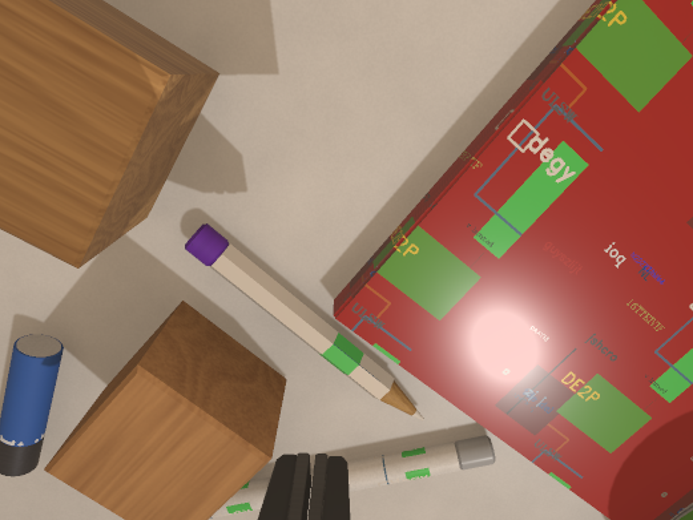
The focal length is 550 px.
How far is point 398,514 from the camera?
0.705 feet

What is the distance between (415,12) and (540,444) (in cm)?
14.6

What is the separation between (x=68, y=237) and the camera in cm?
12.6

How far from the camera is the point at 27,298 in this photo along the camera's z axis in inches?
7.26

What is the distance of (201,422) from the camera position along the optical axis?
147 mm

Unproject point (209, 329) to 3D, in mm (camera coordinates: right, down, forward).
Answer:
(-45, 23, 181)

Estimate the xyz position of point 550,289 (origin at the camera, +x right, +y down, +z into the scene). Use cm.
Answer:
(6.3, 0.9, 16.9)

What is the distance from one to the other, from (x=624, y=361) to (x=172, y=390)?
0.141m

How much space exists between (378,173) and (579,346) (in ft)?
0.282

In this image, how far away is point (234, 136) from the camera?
16.7 cm

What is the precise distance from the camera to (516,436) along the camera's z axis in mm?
187

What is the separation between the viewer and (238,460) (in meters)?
0.152

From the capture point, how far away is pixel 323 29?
0.158 meters
